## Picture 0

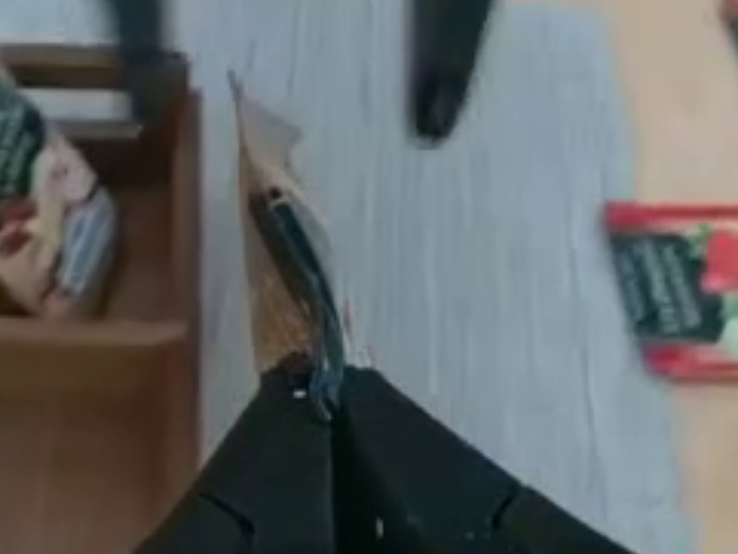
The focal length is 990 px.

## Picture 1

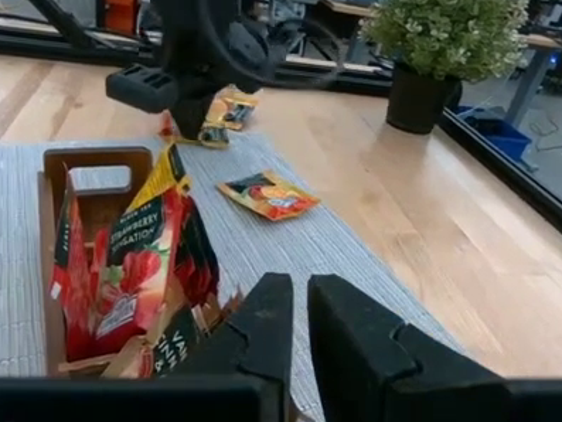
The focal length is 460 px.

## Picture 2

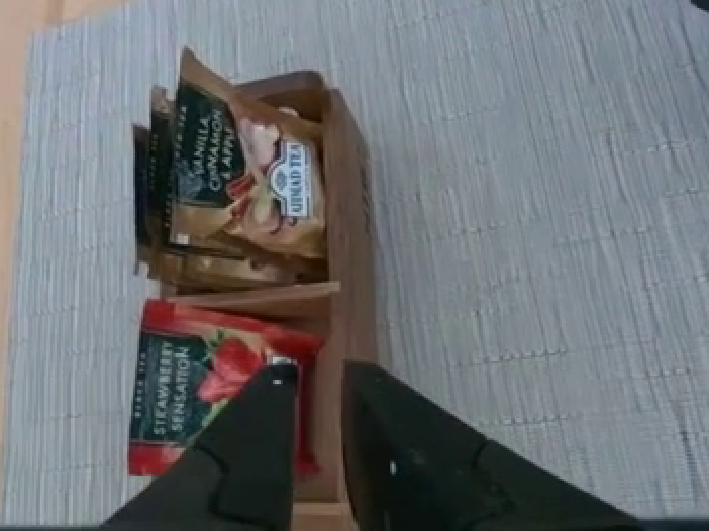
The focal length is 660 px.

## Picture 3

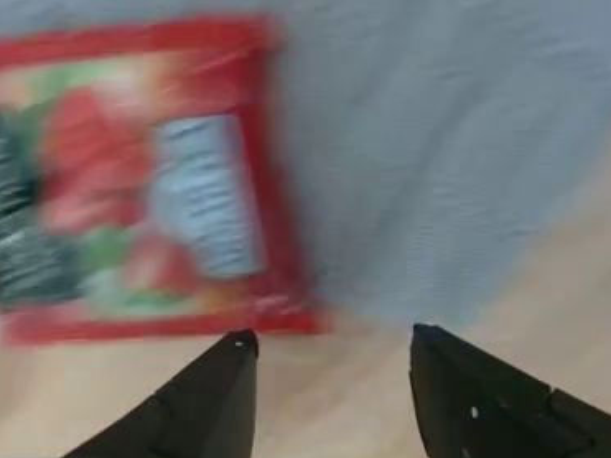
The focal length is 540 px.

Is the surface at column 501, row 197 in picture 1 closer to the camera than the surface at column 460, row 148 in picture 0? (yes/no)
No.

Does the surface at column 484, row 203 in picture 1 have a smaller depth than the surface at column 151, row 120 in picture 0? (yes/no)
No.

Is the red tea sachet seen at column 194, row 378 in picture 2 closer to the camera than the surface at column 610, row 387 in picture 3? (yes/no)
No.

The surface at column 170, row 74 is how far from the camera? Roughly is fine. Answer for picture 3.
96 mm.

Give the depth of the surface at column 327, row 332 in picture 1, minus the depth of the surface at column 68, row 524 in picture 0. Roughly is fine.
-170 mm.

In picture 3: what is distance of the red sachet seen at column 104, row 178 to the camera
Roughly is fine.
107 mm.

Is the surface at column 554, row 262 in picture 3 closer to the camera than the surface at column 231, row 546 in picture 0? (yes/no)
No.

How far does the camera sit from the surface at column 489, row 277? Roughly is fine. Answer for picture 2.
278 mm.

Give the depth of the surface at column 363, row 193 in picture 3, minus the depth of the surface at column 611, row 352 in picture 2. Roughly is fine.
-151 mm.

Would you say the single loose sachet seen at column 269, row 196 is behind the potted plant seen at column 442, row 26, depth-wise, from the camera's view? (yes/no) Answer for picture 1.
No.

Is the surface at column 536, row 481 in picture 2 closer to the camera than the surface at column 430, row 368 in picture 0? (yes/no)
Yes.

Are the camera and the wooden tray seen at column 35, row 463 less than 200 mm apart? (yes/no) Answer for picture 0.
No.

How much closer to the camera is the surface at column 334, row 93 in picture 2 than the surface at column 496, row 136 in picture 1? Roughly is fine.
2368 mm.

